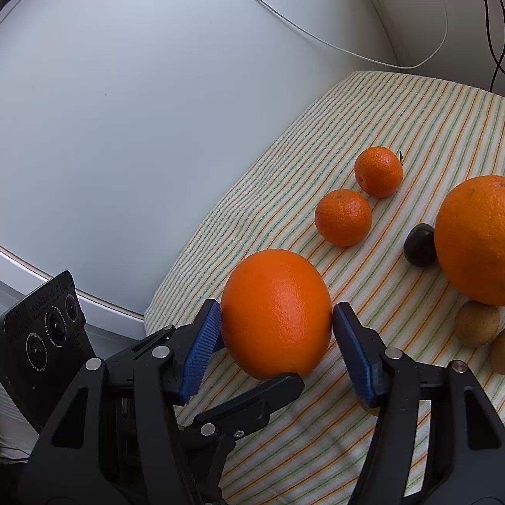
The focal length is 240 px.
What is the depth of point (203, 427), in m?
0.08
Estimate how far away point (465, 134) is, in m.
0.14
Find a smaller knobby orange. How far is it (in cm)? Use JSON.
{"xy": [342, 216], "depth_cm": 13.9}
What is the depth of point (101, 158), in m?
0.18
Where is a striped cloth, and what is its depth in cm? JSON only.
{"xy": [453, 133], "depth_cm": 14.3}
